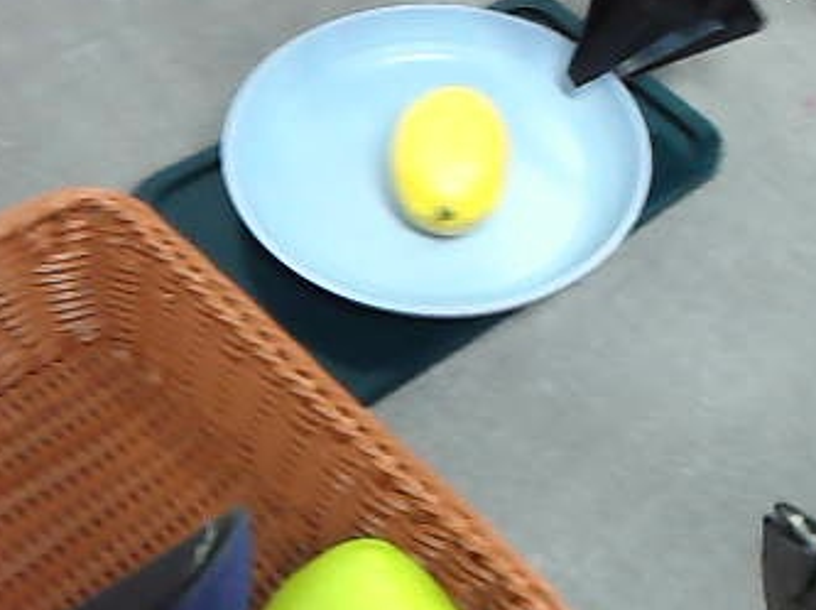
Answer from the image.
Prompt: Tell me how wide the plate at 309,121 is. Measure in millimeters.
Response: 204 mm

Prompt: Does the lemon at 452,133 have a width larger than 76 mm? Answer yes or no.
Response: No

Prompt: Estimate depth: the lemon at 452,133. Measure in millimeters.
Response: 496 mm

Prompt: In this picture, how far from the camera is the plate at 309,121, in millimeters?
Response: 554 mm

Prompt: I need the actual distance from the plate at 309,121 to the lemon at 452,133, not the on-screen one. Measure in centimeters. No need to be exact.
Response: 10 cm

